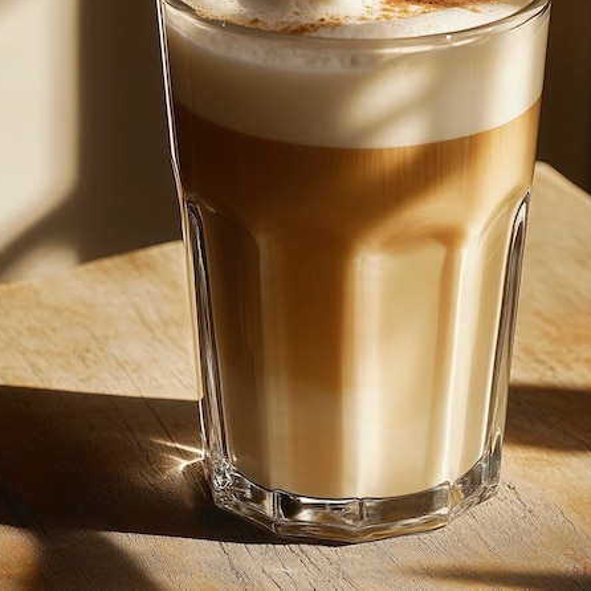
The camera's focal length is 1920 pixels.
<question>How far would I have to move to get from the tall glass at pixel [350, 252] to the glass rim at pixel [362, 41] in a straight line, in cm?</question>
<answer>5.0 centimetres</answer>
